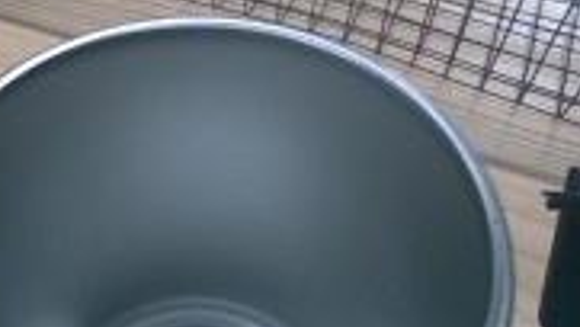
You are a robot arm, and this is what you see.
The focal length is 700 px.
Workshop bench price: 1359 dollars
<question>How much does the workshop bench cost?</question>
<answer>The workshop bench costs 1359 dollars.</answer>
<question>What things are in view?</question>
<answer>A grey bowl-like object, a wire grid, a wooden surface and part of a black object are in view.</answer>
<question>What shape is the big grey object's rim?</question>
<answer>Round</answer>
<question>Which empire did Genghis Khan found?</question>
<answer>The Mongol Empire</answer>
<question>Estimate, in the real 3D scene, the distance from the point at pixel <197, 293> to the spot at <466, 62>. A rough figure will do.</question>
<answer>0.17 metres</answer>
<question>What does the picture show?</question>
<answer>A blurry close-up of a round, dark grey bowl-like object on a wooden surface, with a dark wire grid behind it and a black object at the right edge.</answer>
